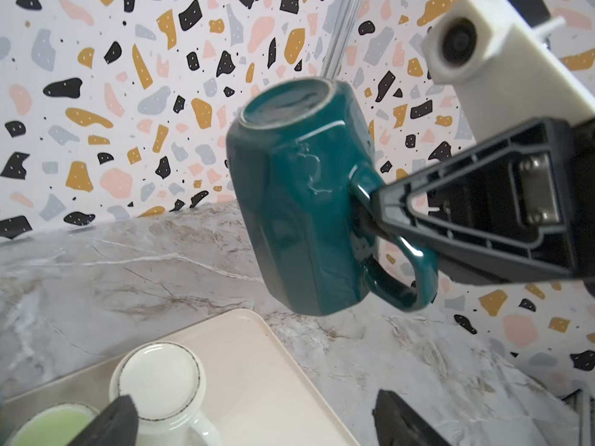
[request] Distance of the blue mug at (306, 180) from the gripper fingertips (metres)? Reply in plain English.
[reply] The separation between the fingertips and the blue mug at (306, 180) measures 0.085 m.
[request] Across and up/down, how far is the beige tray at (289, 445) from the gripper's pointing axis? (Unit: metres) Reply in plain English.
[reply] To line the gripper up with the beige tray at (289, 445) in its own frame, it should move 0.035 m right and 0.239 m down.
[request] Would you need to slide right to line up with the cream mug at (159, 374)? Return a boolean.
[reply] false
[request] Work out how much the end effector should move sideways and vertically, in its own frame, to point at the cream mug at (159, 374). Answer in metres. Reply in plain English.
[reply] To line the gripper up with the cream mug at (159, 374) in its own frame, it should move 0.088 m left and 0.124 m down.
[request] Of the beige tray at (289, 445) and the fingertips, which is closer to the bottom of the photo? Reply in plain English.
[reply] The beige tray at (289, 445) is nearer the bottom of the photo than the fingertips.
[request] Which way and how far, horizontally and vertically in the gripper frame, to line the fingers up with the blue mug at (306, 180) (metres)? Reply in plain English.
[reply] To line the gripper up with the blue mug at (306, 180) in its own frame, it should move 0.021 m right and 0.056 m up.
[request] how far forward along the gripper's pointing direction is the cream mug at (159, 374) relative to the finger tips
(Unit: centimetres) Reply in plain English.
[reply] Measured along the approach axis, the fingertips are short of the cream mug at (159, 374) by 11.8 cm.
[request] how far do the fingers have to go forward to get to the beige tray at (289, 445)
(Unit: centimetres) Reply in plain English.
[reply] The forward offset of the beige tray at (289, 445) from the gripper's fingertips along the approach axis is 12.8 cm.
